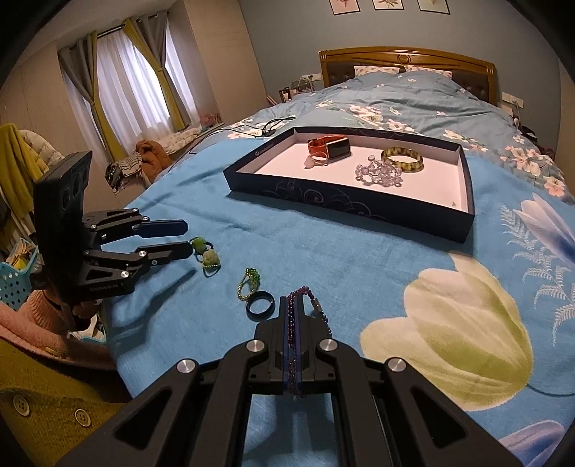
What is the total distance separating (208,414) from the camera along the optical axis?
0.05m

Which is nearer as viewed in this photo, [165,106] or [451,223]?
[451,223]

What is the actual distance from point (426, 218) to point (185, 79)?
3.05 meters

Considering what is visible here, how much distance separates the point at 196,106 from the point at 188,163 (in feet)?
8.32

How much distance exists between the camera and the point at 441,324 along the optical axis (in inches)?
4.48

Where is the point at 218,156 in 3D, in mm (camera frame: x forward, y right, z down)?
(432, -153, -199)

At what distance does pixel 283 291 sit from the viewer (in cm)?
16.6

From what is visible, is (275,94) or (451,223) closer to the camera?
(451,223)

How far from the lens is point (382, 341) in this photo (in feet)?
0.40

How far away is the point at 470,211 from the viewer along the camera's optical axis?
0.465ft

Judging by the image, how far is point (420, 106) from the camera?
2.553ft

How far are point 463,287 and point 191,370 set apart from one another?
17.6 centimetres

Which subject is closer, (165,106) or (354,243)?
(354,243)

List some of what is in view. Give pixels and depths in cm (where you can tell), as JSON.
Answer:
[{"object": "blue blanket", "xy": [323, 252], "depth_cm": 18.4}, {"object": "purple bead strand", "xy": [291, 320]}, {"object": "pink sleeve", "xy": [22, 323]}]

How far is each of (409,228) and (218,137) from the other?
0.95 m

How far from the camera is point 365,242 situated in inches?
7.13

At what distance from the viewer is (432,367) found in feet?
0.32

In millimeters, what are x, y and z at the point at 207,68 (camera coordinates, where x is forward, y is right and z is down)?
(1708, -907, -2008)
